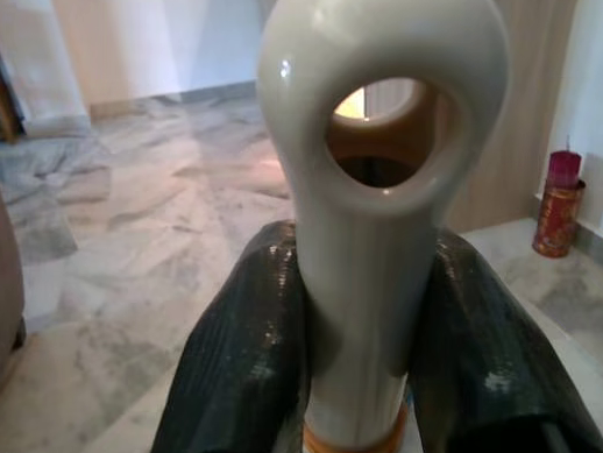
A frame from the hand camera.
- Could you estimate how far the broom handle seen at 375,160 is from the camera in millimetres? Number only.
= 68
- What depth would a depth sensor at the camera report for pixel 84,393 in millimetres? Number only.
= 1067
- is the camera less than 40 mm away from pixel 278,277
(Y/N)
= N
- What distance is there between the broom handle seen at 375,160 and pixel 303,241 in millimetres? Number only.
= 16
